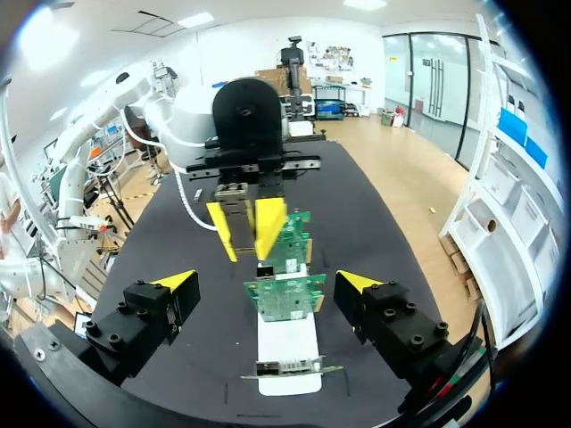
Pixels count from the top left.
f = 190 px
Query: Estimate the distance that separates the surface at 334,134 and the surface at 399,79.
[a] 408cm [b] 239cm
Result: b
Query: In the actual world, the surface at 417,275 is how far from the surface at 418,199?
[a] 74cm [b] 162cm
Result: b
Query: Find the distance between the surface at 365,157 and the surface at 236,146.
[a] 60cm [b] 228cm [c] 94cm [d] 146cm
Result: b
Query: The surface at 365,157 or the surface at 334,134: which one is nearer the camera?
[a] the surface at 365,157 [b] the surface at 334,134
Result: a
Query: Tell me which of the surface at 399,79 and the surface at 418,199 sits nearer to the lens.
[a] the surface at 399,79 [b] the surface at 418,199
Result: b
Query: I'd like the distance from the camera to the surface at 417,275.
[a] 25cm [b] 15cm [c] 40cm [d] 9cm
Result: a
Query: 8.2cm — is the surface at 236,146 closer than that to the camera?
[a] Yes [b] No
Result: b
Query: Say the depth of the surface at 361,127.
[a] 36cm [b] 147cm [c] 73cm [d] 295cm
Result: d
